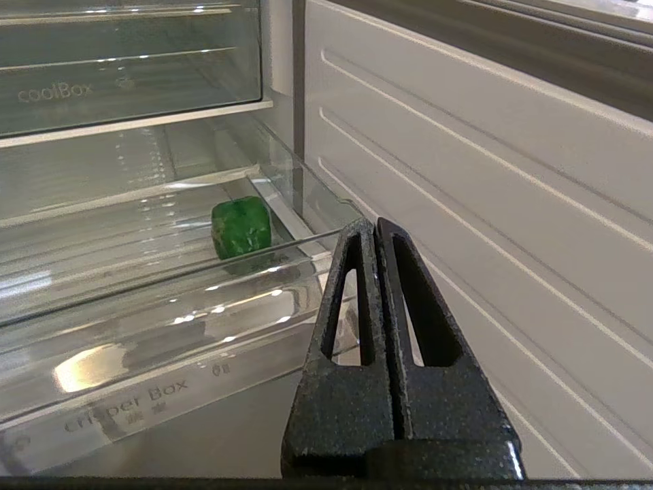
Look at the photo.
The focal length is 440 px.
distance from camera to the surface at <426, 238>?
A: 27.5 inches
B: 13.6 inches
B
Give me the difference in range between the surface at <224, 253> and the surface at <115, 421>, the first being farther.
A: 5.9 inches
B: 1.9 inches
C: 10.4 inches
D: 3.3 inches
A
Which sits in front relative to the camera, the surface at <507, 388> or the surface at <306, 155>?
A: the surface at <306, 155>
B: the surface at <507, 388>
B
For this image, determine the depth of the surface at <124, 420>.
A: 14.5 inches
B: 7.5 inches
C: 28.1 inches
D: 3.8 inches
A
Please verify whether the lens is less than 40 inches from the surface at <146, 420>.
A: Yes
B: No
A
